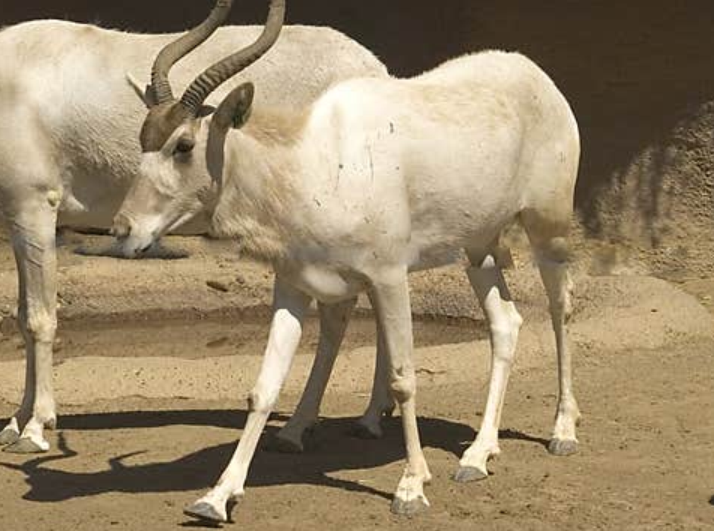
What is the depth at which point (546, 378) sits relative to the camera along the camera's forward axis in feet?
29.9

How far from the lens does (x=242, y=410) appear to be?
8.70m

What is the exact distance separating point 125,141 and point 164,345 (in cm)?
223

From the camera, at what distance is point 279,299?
6.78 metres

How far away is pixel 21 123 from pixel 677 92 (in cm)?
563

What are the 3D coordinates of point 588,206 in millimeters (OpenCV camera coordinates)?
(1489, -383, 12829)

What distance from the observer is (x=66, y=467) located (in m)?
7.52

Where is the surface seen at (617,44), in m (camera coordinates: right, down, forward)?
(1.64, -1.39, 12.52)

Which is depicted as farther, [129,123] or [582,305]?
[582,305]

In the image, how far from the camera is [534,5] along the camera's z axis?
12492 millimetres

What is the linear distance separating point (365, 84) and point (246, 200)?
0.78 meters

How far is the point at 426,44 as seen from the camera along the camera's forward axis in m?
13.0

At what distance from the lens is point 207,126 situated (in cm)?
661

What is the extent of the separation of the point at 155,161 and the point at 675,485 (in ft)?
7.29

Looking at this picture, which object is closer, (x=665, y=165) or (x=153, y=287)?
(x=153, y=287)

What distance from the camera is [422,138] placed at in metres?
6.93

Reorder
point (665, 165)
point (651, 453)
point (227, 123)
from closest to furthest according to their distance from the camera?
point (227, 123) → point (651, 453) → point (665, 165)

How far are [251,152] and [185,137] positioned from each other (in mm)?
252

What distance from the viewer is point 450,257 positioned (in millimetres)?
7162

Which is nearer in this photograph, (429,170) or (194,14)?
(429,170)

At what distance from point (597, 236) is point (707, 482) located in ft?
18.7

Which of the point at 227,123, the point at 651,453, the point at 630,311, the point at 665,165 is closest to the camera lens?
the point at 227,123

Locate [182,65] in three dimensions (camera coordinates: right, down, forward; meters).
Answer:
(-0.71, -0.81, 7.97)
